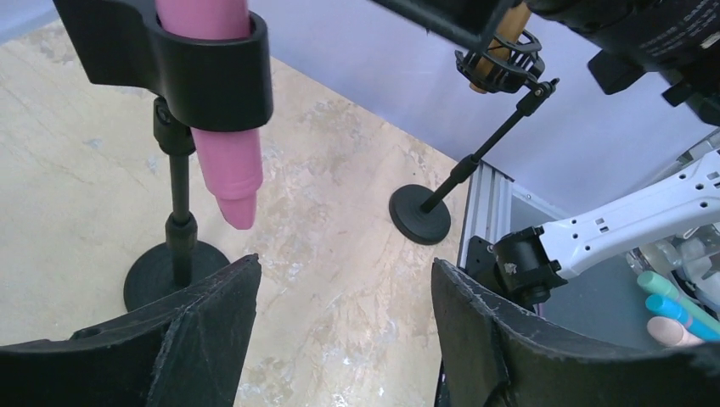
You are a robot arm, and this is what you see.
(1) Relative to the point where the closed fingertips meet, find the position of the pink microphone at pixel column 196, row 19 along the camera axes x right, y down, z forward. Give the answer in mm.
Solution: (-58, -98, -7)
